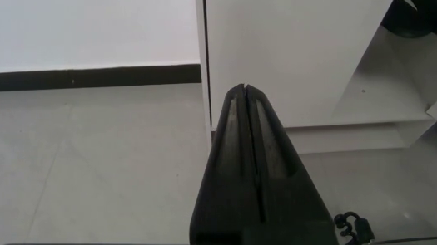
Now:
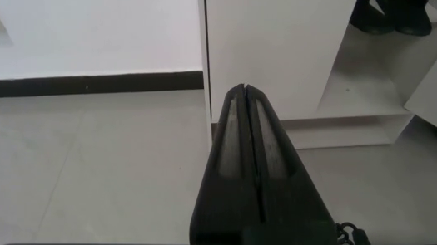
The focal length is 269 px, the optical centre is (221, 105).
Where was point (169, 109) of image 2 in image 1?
[165, 106]
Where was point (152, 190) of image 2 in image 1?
[147, 201]
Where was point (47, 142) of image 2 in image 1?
[30, 144]
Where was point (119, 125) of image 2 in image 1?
[110, 125]
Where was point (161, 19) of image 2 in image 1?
[153, 7]
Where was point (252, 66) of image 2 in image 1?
[261, 72]
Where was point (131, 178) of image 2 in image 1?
[123, 187]
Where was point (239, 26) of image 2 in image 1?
[247, 27]
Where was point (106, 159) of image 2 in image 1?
[96, 165]
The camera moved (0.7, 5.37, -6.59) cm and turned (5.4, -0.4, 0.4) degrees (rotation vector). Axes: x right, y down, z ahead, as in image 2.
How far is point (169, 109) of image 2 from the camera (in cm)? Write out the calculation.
Same point in image 1: (165, 106)
Lens distortion: small
Without the rotation = (165, 106) rotated by (-5.4, 0.4, -0.4) degrees = (167, 132)
Disparity in y = 132 - 109 = 23 px
Pixels from centre = 132 - 105 = 27 px
Depth = (focal length × move down - pixels from centre × move ahead) / disparity = (269 × 5.37 - 27 × (-6.59)) / 23 = (1444.53 - (-177.93)) / 23 = 1622.46 / 23 = 70.5 cm
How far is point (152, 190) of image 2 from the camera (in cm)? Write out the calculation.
Same point in image 1: (147, 201)
Lens distortion: small
Without the rotation = (147, 201) rotated by (-5.4, 0.4, -0.4) degrees = (147, 231)
Disparity in y = 231 - 190 = 41 px
Pixels from centre = 231 - 105 = 126 px
Depth = (focal length × move down - pixels from centre × move ahead) / disparity = (269 × 5.37 - 126 × (-6.59)) / 41 = (1444.53 - (-830.34)) / 41 = 2274.87 / 41 = 55.5 cm
